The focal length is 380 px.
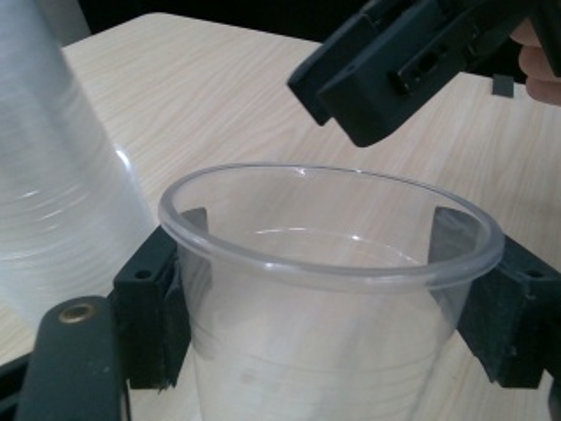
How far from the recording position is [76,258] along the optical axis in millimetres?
141

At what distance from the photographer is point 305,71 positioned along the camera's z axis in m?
0.146

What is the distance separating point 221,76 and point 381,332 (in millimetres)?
409

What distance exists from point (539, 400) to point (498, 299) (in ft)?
0.485

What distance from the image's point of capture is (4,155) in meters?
0.113

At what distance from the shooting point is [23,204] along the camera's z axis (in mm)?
123

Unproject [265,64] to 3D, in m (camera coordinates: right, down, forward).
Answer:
(-0.017, -0.172, 0.446)

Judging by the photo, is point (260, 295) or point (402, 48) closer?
point (260, 295)

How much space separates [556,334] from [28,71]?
0.484 feet

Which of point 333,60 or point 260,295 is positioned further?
point 333,60

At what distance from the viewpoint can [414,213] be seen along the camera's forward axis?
0.350 ft

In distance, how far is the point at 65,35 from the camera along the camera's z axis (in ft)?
4.891

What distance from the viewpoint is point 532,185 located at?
0.287 metres

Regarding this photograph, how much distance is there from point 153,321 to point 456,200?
0.243 feet

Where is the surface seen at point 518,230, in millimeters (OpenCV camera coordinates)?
(161, 14, 255)

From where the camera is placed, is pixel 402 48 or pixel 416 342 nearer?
pixel 416 342

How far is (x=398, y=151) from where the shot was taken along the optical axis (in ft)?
1.050
